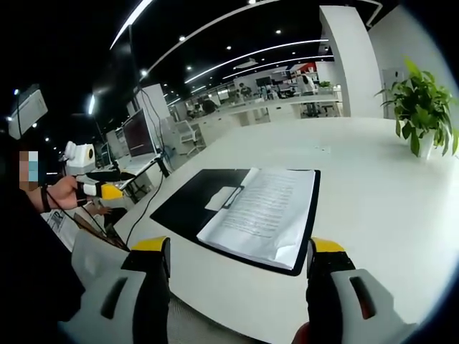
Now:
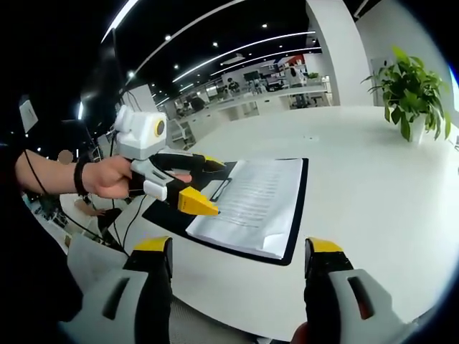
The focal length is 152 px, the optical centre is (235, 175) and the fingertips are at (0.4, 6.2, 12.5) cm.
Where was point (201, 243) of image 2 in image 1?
[213, 250]
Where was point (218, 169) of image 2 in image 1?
[230, 176]
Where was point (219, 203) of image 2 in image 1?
[231, 210]
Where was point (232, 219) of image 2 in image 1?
[244, 228]
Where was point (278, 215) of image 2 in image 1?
[290, 226]
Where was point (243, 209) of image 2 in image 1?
[256, 218]
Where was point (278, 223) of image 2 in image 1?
[290, 235]
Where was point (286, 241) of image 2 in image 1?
[297, 252]
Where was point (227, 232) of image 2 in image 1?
[239, 241]
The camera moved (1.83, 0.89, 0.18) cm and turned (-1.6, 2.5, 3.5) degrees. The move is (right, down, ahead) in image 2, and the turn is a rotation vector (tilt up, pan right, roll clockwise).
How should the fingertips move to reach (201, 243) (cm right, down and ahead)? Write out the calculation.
In image 1: (213, 250)
Lens distortion: small
Corrected for the turn = (213, 250) rotated by (1.6, -2.5, -3.5) degrees = (211, 247)
Parallax in x = 211 - 201 = 10 px
Pixels from centre = 211 - 235 = -24 px
Depth = (focal length * move right - pixels from centre * move ahead) / parallax = (152 * 1.83 - (-24) * 0.18) / 10 = (278.16 - (-4.32)) / 10 = 282.48 / 10 = 28.2 cm
Right of the camera: about -6.8 cm
Down from the camera: about 13.8 cm
From the fingertips = (right, down, depth) - fingertips = (-6.8, 13.8, 28.2) - (0.4, 6.2, 12.5) = (-7.2, 7.6, 15.7) cm
If I closed now, would that point be between the fingertips? no
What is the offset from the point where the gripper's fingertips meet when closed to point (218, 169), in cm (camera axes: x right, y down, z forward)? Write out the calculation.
In image 1: (230, 176)
Lens distortion: small
Corrected for the turn = (230, 176) rotated by (1.6, -2.5, -3.5) degrees = (223, 172)
Parallax in x = 223 - 218 = 5 px, too small to triangulate
Depth by eye: about 28.4 cm
Right of the camera = (x - centre x) * depth / focal length = (218 - 235) * 28.4 / 152 = -3.2 cm
Down from the camera = (y - centre y) * depth / focal length = (169 - 175) * 28.4 / 152 = -1.1 cm
From the fingertips = (right, down, depth) - fingertips = (-3.2, -1.1, 28.4) - (0.4, 6.2, 12.5) = (-3.6, -7.3, 15.9) cm
If I closed now, would that point be between the fingertips? no
